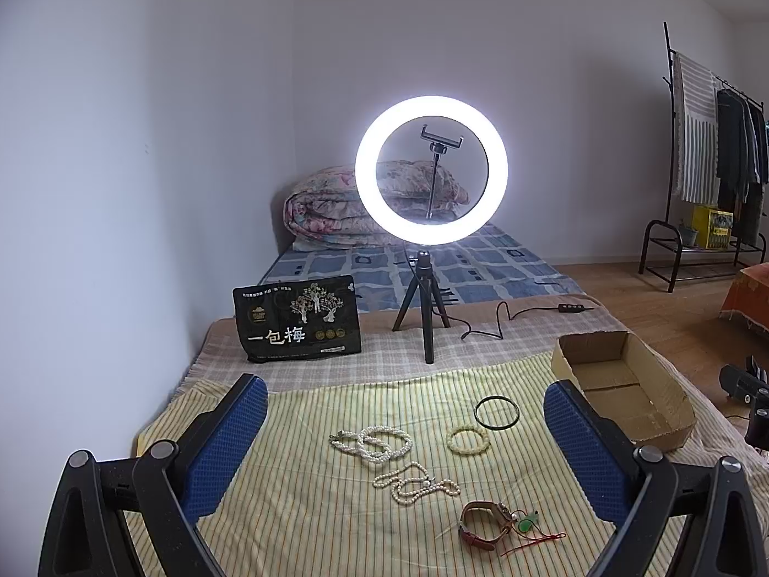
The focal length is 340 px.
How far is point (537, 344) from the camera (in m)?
0.651
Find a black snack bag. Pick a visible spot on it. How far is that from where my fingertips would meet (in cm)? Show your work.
Where the fingertips would meet: pixel (401, 372), depth ≈ 13.1 cm
Black snack bag: pixel (297, 321), depth ≈ 61.6 cm
Forward = object depth - fingertip depth = 61.6 - 13.1 = 48.5 cm
Right of the fingertips ≈ -19.5 cm
Down from the fingertips ≈ 3.7 cm
Distance = √(forward² + right² + down²) = √(48.5² + (-19.5)² + 3.7²) = 52.4 cm
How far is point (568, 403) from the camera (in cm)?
9.0
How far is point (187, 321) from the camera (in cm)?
60.3
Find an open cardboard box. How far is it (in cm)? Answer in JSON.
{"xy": [670, 404], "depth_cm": 38.7}
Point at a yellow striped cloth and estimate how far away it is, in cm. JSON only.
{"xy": [302, 530], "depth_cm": 29.9}
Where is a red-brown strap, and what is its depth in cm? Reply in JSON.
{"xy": [483, 522], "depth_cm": 30.8}
